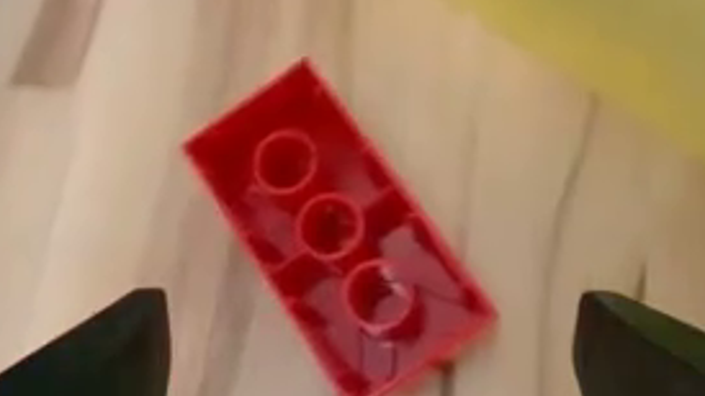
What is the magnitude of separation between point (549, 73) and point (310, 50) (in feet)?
0.174

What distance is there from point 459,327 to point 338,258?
0.082 ft

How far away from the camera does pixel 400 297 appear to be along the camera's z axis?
0.149 metres

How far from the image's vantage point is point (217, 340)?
0.175 metres

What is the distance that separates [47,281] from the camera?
186 mm

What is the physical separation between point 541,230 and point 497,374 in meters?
0.030

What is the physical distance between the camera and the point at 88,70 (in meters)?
0.199

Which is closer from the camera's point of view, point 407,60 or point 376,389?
point 376,389

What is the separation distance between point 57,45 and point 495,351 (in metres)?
0.127

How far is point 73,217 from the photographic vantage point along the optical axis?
0.189 m

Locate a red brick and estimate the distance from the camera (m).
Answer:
(340, 232), 0.155 m

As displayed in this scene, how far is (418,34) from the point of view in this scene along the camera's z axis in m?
0.186

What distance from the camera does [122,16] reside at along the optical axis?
7.92 inches

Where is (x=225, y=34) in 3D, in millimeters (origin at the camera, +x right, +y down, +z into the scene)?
(-30, -39, 195)

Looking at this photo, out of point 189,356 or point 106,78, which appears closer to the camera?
point 189,356

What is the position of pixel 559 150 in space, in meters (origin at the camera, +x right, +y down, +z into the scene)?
(0.042, -0.010, 0.174)

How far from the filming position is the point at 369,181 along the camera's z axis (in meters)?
0.159

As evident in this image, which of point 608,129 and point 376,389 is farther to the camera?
point 608,129
